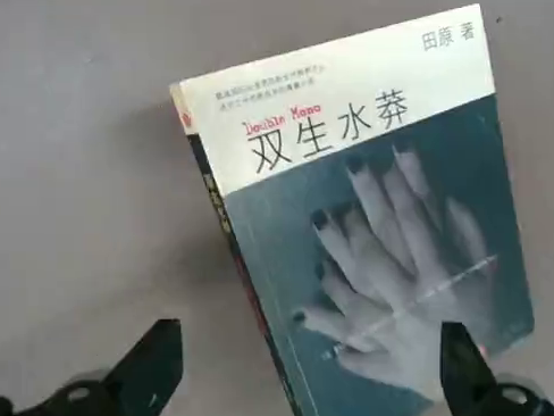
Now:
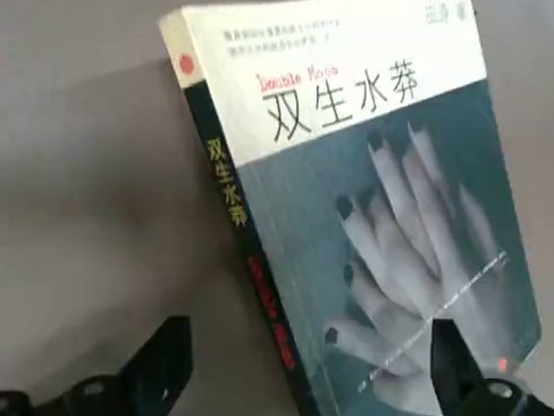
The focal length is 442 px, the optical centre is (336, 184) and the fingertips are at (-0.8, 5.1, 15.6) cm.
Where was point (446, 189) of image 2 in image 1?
[432, 200]
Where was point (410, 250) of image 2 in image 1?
[384, 253]
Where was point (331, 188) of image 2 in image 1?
[308, 205]
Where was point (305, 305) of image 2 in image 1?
[277, 295]
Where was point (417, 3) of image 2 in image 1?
[413, 33]
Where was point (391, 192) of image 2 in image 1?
[367, 206]
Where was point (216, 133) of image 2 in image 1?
[207, 170]
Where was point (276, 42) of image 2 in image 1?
[262, 92]
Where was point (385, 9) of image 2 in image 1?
[375, 45]
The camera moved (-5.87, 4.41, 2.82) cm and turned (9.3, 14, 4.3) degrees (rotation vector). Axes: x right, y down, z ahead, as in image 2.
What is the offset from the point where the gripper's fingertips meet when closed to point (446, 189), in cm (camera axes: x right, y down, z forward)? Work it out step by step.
Same point in image 1: (432, 200)
Lens distortion: small
With the camera's turn undone = (432, 200) rotated by (-9.3, -14, -4.3) degrees = (327, 269)
Parallax in x = 327 - 446 = -119 px
Pixels from centre = 327 - 336 = -9 px
Depth = (focal length * move right - pixels from centre * move ahead) / parallax = (442 * (-5.87) - (-9) * 2.82) / (-119) = (-2594.54 - (-25.38)) / (-119) = -2569.16 / (-119) = 21.6 cm
Right of the camera = (x - centre x) * depth / focal length = (446 - 336) * 21.6 / 442 = 5.4 cm
Down from the camera = (y - centre y) * depth / focal length = (189 - 184) * 21.6 / 442 = 0.2 cm
Offset = (right, down, depth) - fingertips = (5.4, 0.2, 21.6) - (-0.8, 5.1, 15.6) = (6.2, -4.9, 6.0) cm
Between the fingers? no
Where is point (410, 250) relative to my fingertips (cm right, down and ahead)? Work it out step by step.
Same point in image 1: (384, 253)
Lens distortion: small
With the camera's turn undone = (384, 253) rotated by (-9.3, -14, -4.3) degrees = (283, 330)
Parallax in x = 283 - 410 = -127 px
Pixels from centre = 283 - 336 = -53 px
Depth = (focal length * move right - pixels from centre * move ahead) / parallax = (442 * (-5.87) - (-53) * 2.82) / (-127) = (-2594.54 - (-149.46)) / (-127) = -2445.08 / (-127) = 19.3 cm
Right of the camera = (x - centre x) * depth / focal length = (410 - 336) * 19.3 / 442 = 3.2 cm
Down from the camera = (y - centre y) * depth / focal length = (250 - 184) * 19.3 / 442 = 2.9 cm
Offset = (right, down, depth) - fingertips = (3.2, 2.9, 19.3) - (-0.8, 5.1, 15.6) = (4.0, -2.2, 3.7) cm
Between the fingers? no
